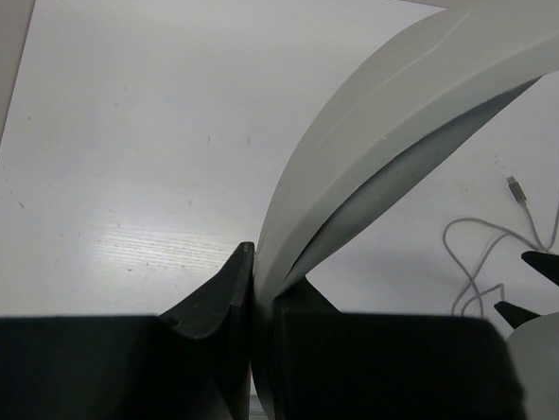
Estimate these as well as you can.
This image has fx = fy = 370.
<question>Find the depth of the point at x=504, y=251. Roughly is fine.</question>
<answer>62cm.</answer>
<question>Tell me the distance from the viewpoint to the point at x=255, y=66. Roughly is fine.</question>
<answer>63cm.</answer>
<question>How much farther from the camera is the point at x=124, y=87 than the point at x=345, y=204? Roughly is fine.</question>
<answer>51cm.</answer>
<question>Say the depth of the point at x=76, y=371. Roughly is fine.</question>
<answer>3cm.</answer>
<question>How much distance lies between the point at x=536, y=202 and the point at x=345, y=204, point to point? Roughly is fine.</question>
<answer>71cm.</answer>
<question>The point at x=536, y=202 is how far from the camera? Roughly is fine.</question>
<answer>64cm.</answer>
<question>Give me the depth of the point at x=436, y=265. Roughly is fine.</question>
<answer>60cm.</answer>
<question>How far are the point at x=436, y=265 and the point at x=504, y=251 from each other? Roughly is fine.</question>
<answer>13cm.</answer>
